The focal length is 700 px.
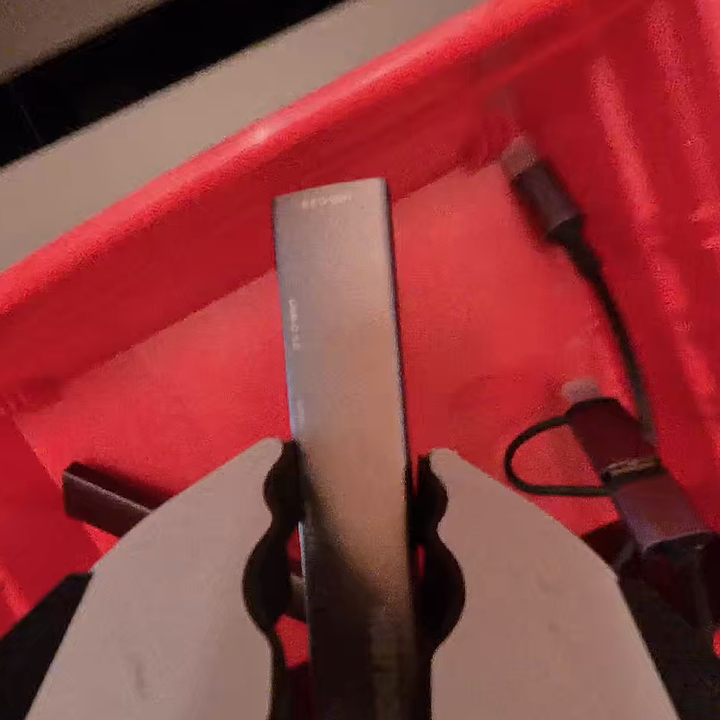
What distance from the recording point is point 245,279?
221 mm

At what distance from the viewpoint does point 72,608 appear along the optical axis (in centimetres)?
8.2

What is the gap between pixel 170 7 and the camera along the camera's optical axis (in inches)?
9.00

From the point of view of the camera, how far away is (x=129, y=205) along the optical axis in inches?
5.03

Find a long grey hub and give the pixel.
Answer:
(346, 364)

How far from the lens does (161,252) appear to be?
0.149 metres

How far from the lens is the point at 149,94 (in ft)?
0.770

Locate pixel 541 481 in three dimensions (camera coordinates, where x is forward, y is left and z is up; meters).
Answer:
(0.241, -0.063, -0.046)

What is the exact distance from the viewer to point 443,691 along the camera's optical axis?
0.070 meters

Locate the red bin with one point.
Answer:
(206, 221)

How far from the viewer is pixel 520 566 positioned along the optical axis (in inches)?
3.59

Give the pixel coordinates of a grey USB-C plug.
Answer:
[544,202]
